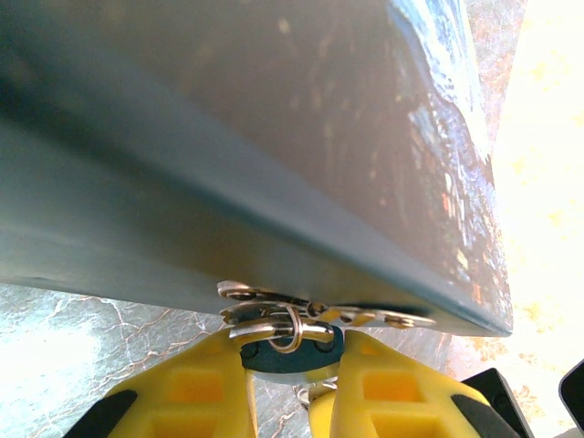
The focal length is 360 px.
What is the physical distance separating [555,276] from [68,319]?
607mm

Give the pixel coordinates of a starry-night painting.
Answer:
(228, 137)

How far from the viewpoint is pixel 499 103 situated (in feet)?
1.562

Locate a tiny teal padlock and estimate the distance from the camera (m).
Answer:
[287, 361], 0.083 m

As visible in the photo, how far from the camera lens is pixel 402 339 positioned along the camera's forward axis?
368 mm

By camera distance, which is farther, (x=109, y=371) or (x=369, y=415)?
(x=109, y=371)

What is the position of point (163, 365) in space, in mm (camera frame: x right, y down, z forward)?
(-26, 30, 74)

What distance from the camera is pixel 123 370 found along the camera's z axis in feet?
0.461

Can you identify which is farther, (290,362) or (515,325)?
(515,325)

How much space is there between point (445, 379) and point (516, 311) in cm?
58.3

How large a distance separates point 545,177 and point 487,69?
22.2 centimetres

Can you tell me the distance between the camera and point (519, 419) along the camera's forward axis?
0.555 ft

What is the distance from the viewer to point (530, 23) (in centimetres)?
54.5

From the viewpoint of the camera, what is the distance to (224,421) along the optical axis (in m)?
0.055

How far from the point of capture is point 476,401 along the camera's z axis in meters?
0.061

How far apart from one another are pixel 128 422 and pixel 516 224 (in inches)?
24.45

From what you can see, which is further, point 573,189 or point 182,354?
point 573,189

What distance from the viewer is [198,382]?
2.77 inches

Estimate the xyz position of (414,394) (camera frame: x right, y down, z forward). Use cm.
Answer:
(2.4, 3.3, 6.6)
